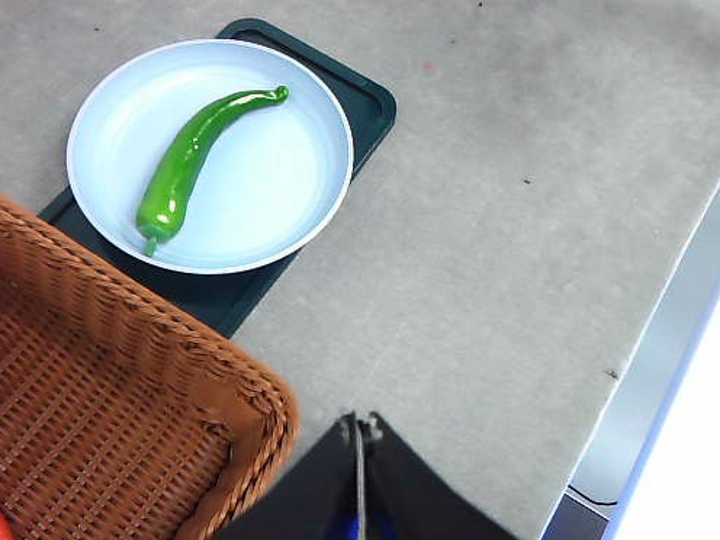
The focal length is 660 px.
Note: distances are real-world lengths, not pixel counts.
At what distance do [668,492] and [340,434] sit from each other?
1.252 ft

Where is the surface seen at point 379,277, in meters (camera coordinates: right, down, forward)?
(0.014, 0.006, 0.473)

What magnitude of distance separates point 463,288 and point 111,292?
0.778 feet

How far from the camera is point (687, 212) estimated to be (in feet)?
1.693

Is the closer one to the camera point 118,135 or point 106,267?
point 106,267

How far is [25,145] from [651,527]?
512 millimetres

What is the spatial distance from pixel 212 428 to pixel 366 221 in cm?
18.8

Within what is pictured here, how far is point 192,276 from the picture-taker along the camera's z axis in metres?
0.459

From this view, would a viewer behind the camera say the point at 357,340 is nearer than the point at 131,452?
No

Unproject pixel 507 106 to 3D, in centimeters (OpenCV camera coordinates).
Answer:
(12.1, -13.4, 55.1)

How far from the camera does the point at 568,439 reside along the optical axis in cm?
43.1

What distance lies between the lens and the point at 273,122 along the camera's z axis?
1.712 ft

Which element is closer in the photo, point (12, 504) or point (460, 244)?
point (12, 504)

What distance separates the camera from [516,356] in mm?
454

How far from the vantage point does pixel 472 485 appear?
414mm

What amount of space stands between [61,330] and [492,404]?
287mm

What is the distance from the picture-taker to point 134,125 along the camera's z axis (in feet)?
1.665

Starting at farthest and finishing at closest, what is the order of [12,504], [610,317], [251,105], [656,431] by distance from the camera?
1. [251,105]
2. [610,317]
3. [656,431]
4. [12,504]

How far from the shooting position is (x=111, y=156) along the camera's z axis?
48.9cm

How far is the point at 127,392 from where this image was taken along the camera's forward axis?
16.22 inches

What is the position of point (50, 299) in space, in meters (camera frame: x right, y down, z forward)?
(-0.199, 0.019, 0.425)

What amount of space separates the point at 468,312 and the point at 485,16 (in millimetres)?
284

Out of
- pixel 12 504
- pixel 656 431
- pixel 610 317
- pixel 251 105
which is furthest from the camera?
pixel 251 105
